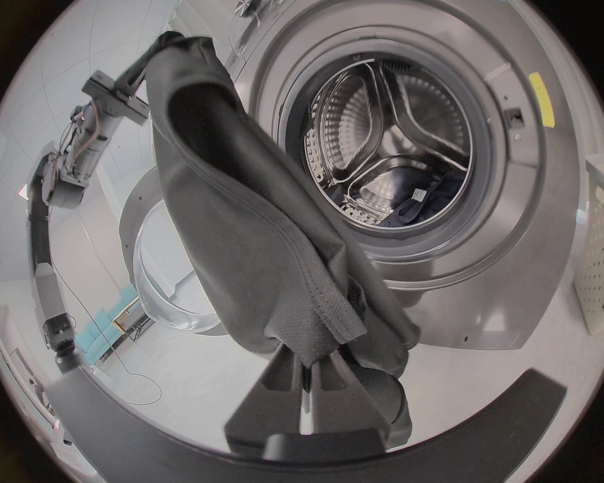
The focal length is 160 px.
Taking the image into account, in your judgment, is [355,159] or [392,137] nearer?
[392,137]

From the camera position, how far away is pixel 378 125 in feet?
1.172

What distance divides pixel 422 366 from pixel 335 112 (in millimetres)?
716

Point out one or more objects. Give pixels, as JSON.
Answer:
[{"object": "hem", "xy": [314, 327]}]

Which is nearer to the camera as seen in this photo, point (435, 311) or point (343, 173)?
point (435, 311)

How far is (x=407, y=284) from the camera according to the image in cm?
26.8

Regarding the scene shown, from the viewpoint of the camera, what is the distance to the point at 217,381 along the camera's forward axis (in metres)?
0.428

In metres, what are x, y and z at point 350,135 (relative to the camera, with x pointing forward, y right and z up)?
(0.440, 0.149, 0.326)

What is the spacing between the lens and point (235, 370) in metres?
0.470

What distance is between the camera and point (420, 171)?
37.2cm

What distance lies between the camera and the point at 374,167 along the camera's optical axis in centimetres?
44.9

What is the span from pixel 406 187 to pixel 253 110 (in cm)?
45.4

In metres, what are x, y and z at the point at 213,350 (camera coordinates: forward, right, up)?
(0.592, -0.400, -0.488)

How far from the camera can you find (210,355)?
0.563 metres

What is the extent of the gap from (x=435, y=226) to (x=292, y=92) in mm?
309

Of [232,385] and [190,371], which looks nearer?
[232,385]

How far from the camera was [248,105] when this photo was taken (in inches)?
9.27

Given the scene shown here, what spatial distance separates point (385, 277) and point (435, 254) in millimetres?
115
